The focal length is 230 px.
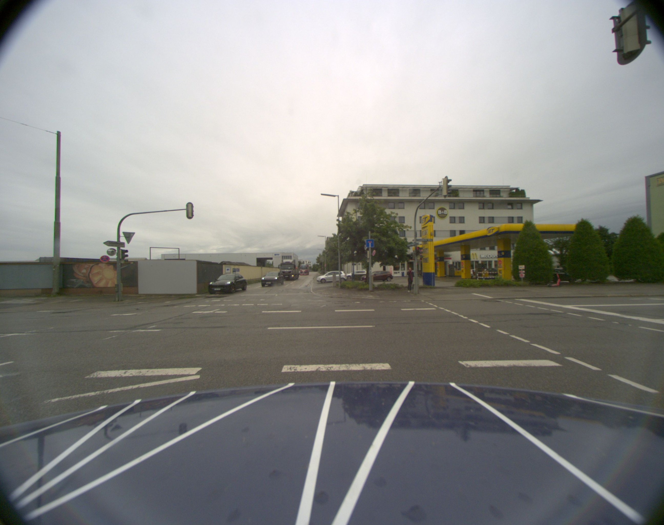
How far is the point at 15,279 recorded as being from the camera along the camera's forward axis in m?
16.0

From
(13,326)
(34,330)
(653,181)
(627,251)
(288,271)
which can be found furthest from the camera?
(653,181)

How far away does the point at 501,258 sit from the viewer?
25.6 m

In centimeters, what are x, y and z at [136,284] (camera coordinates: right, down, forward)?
(-1395, 140, 1655)

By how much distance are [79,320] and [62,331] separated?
246cm

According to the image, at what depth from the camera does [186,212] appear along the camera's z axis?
48.1 feet

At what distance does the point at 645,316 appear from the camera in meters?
8.36

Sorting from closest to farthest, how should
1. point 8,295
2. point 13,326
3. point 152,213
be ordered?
1. point 13,326
2. point 152,213
3. point 8,295

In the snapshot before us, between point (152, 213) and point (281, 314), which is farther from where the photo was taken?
point (152, 213)

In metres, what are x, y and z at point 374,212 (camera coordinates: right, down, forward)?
(3.10, -4.00, 17.75)

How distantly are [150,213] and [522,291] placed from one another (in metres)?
25.0

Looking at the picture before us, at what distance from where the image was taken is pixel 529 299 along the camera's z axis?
518 inches

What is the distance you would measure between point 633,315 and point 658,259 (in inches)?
756

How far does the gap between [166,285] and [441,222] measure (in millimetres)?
45240

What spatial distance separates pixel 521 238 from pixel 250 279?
3246 centimetres

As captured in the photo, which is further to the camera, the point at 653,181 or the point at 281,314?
the point at 653,181

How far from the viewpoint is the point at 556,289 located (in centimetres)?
1715

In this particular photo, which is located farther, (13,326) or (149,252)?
(149,252)

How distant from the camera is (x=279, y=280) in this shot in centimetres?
2716

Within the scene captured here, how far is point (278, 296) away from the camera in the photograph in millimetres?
17413

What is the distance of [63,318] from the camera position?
9.90 m

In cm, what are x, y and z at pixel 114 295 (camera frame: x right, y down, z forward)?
(-1545, 211, 1649)

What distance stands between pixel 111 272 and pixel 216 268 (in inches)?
317
